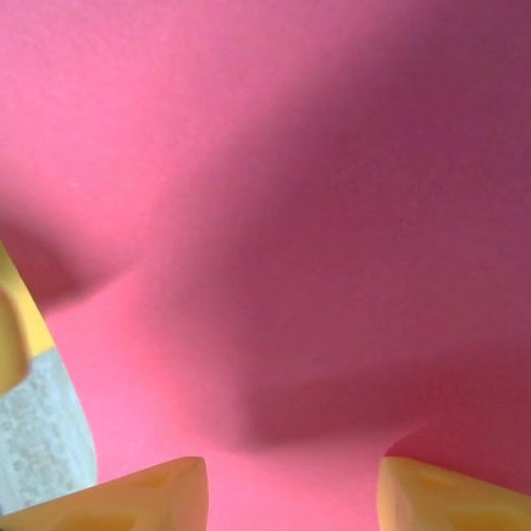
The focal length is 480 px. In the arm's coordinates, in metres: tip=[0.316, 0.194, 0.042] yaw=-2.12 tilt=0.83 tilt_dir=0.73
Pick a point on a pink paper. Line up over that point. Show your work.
Pink paper: pixel (319, 232)
Spot straight below the gripper: (338, 453)
Offset right in the image ~ -0.002 m
Offset up in the image ~ 0.047 m
Image right, in the arm's axes = (cos(yaw), sin(yaw)) = (cos(-2.12), sin(-2.12)) = (-0.522, -0.853)
Image up, in the arm's axes = (-sin(yaw), cos(yaw)) = (0.853, -0.522)
Move = offset right * image right + offset up * image up = -0.002 * (-0.522, -0.853) + 0.047 * (0.853, -0.522) = (0.041, -0.023) m
Target = tip + move = (0.316, 0.194) + (0.041, -0.023) = (0.357, 0.171) m
Length of the move = sqrt(0.041**2 + (-0.023)**2) = 0.047 m
Lined up already (within 0.02 m)? 0.047 >= 0.02, so no
